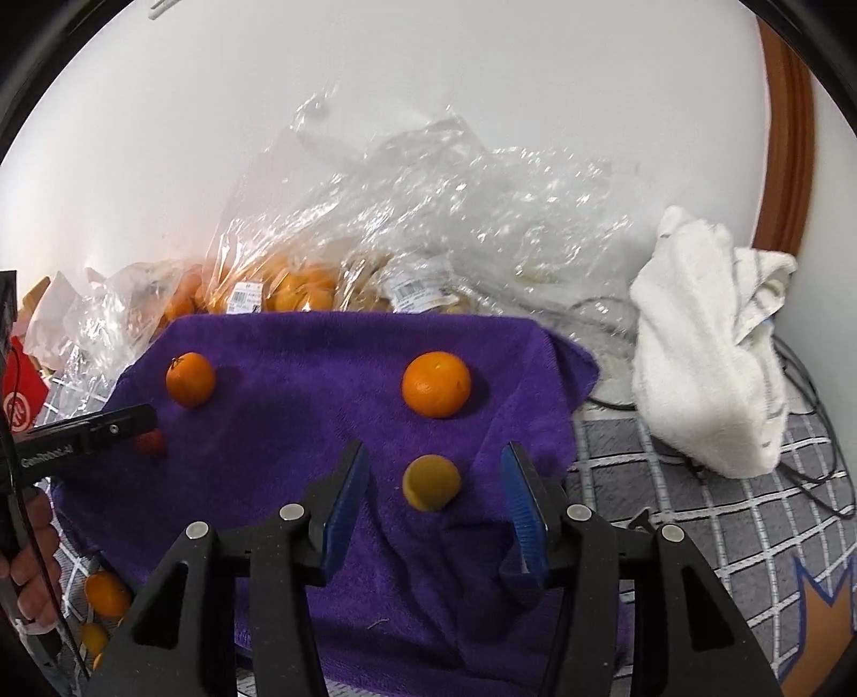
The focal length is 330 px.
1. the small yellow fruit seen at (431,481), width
Roughly 3 cm
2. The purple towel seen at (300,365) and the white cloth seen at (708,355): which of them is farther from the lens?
The purple towel
